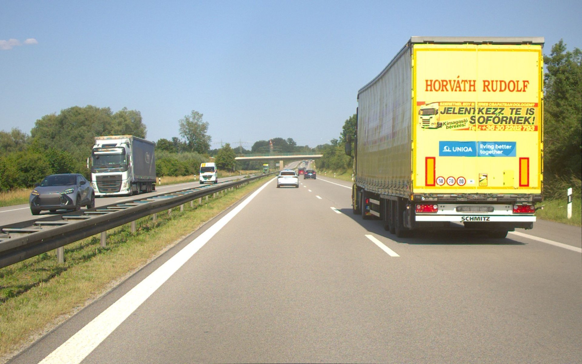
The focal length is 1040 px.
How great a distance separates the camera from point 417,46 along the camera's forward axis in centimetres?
1885

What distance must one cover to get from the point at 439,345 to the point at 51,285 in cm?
575

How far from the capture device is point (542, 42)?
1927cm

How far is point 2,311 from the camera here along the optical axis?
10757 millimetres

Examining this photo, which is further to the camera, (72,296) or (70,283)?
(70,283)

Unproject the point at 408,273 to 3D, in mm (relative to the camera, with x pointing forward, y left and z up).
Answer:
(15238, -1751, -1382)

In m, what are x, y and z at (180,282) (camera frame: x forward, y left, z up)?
(13.89, 1.46, -1.38)

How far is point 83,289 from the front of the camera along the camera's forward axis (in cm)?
1272

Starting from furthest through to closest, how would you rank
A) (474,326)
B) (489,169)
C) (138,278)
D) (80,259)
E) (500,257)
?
(489,169) > (500,257) > (80,259) > (138,278) > (474,326)

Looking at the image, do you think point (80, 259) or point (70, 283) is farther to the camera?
point (80, 259)

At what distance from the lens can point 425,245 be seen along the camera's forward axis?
20674 mm

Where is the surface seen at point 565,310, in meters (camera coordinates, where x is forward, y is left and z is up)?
(11.28, -3.00, -1.43)

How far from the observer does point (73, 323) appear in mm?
10341

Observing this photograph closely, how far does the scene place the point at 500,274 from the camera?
15208 millimetres

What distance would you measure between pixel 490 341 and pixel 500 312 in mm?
1889

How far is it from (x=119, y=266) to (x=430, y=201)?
6.10 m

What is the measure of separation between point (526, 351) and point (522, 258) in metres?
9.44

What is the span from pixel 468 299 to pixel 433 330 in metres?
2.43

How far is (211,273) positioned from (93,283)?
2.12m

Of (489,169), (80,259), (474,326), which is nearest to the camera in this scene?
(474,326)

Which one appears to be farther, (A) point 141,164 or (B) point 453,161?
(A) point 141,164

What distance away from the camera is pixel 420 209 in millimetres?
21112

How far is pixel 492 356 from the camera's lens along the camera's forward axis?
8.52 m
